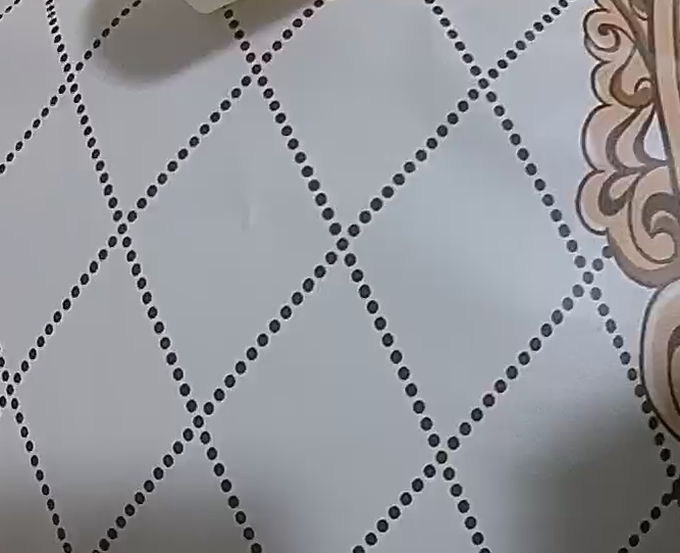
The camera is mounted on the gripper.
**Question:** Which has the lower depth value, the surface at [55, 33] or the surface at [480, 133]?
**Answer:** The surface at [480, 133]

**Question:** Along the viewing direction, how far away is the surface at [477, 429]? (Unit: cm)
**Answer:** 25.3 cm

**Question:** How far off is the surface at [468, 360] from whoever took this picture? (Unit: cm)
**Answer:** 25.9 cm

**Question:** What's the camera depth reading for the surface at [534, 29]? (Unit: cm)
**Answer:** 28.6 cm

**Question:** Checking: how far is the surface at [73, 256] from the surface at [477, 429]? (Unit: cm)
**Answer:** 20.9 cm

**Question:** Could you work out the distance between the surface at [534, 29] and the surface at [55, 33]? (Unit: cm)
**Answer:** 26.2 cm

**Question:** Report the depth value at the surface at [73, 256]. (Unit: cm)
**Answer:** 29.3 cm

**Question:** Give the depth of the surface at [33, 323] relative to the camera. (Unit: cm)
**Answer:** 29.0 cm

